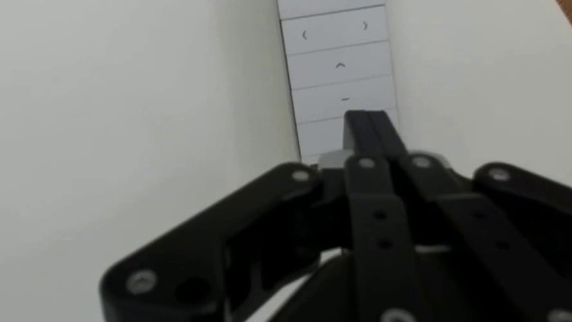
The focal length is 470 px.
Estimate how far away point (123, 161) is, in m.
0.199
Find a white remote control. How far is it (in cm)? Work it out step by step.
Position in the image: (333, 53)
Edge pixels: (283, 37), (386, 23)
Apparent size = √((386 − 283)² + (37 − 23)²) = 104 px
Actual size ≈ 4.1 cm
Depth = focal length × actual size / apparent size = 470 × 4.1 / 104 = 18.5 cm
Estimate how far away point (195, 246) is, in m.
0.094
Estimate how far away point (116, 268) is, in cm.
8.9
